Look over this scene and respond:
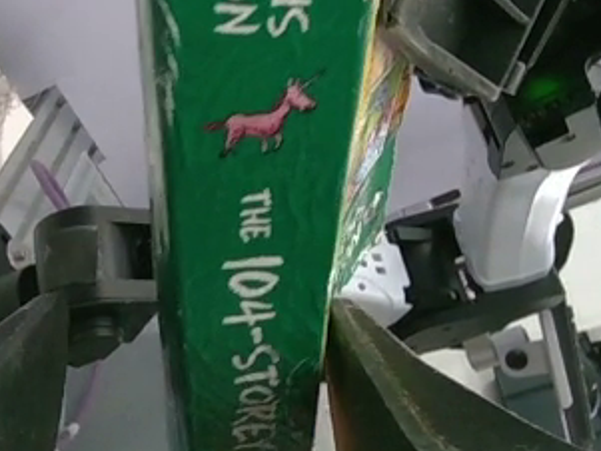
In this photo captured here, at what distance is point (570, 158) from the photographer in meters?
0.37

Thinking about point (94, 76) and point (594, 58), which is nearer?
point (594, 58)

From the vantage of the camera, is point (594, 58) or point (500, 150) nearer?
point (594, 58)

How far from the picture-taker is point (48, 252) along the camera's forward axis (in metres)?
0.46

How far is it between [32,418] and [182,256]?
43 millimetres

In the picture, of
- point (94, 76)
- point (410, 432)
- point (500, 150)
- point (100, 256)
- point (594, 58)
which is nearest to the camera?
point (410, 432)

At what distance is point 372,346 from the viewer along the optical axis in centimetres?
11.5

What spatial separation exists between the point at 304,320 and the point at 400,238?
489 millimetres

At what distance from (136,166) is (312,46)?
2.427 feet

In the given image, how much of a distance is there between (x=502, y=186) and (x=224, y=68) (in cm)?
38.9

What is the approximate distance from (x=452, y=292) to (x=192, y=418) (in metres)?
0.47

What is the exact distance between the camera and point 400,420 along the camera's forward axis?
8.8cm

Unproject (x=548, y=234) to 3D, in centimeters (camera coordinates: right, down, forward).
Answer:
(15.6, 0.6, 51.0)

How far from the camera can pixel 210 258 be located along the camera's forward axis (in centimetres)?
9.6

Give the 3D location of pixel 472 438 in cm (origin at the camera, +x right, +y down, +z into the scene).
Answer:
(1.8, 2.2, 8.3)

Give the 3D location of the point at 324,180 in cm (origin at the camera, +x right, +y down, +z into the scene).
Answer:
(0.3, -0.5, 9.3)

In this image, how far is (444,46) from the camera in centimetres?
20.3

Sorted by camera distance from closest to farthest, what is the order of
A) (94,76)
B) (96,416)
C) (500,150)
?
(500,150), (96,416), (94,76)

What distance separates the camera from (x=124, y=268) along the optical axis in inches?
18.32

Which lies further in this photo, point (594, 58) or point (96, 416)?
point (96, 416)

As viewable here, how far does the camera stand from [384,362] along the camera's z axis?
10.8 cm

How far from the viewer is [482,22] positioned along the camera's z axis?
22.2 centimetres
